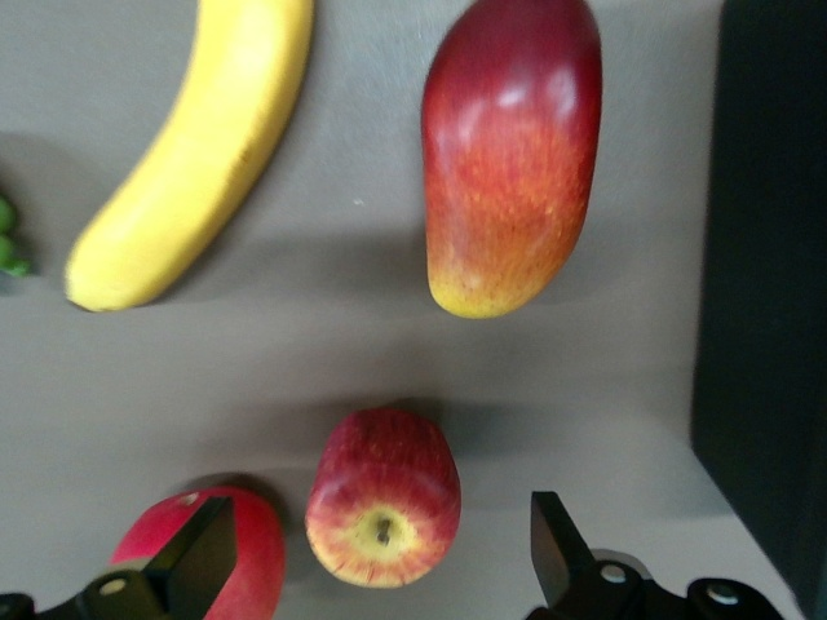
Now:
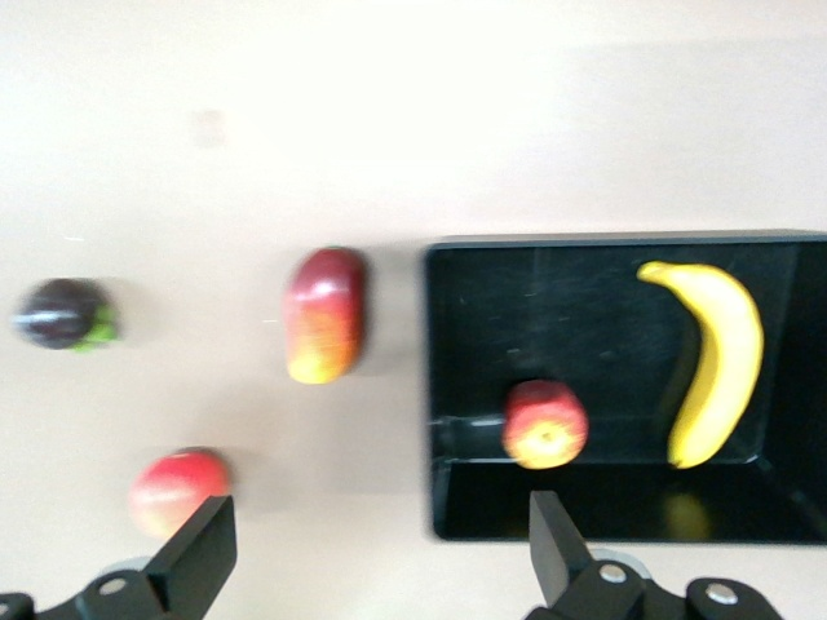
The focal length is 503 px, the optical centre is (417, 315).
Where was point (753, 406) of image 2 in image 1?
out of view
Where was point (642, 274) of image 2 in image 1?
out of view
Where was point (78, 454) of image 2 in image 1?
out of view
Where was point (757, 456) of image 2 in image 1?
out of view
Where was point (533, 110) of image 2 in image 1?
out of view
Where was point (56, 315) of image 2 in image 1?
out of view
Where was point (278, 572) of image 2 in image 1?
out of view
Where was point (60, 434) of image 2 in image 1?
out of view
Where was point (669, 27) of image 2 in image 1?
out of view
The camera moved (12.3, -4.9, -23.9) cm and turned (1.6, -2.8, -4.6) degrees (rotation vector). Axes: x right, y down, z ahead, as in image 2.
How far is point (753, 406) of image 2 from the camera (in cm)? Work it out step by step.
In image 1: out of view, so can't triangulate
Estimated depth ~ 45.3 cm
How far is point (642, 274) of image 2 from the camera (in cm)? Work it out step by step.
In image 1: out of view, so can't triangulate
Estimated depth ~ 42.3 cm
